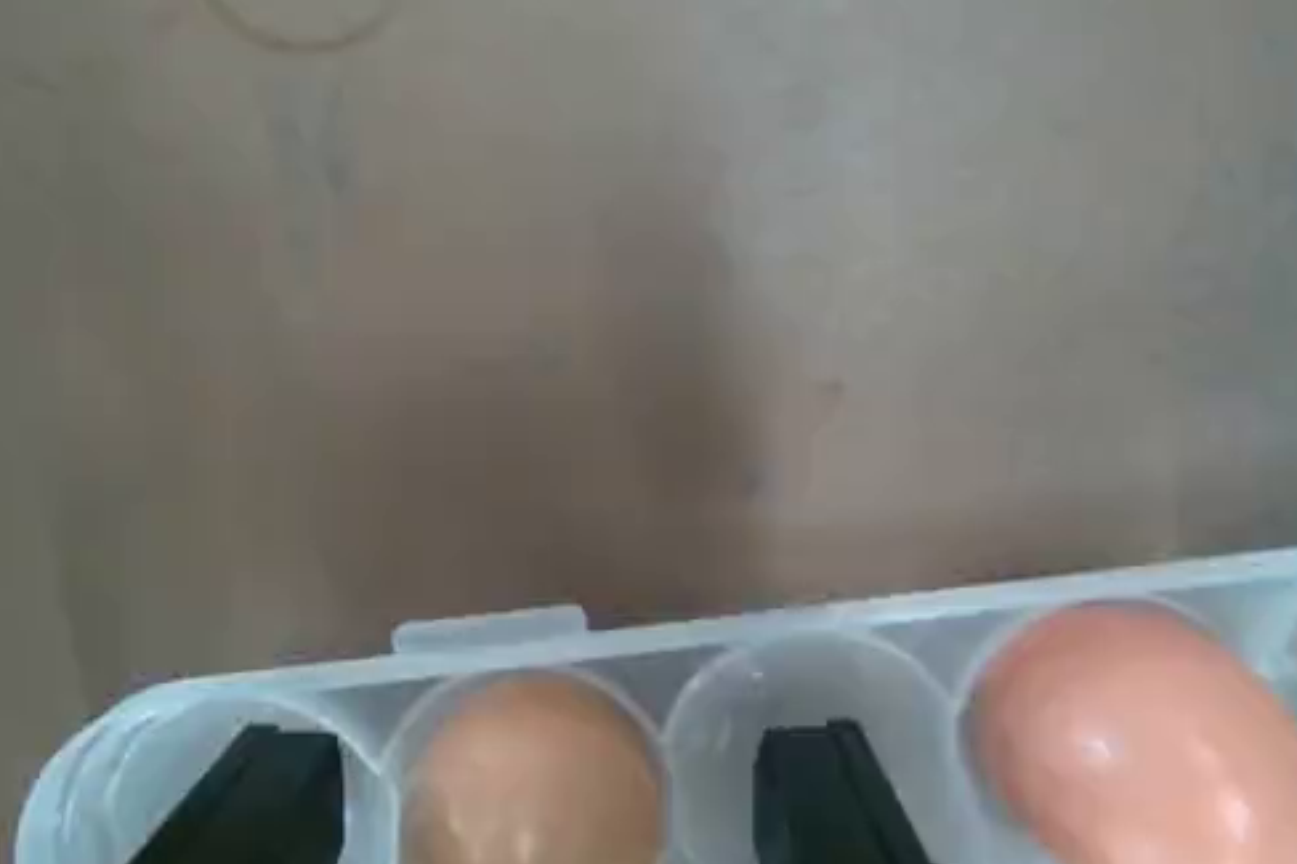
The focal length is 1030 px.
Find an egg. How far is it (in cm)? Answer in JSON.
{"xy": [530, 830], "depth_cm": 15.2}
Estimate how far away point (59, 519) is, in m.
0.195
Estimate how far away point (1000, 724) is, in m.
0.162
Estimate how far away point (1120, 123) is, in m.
0.178
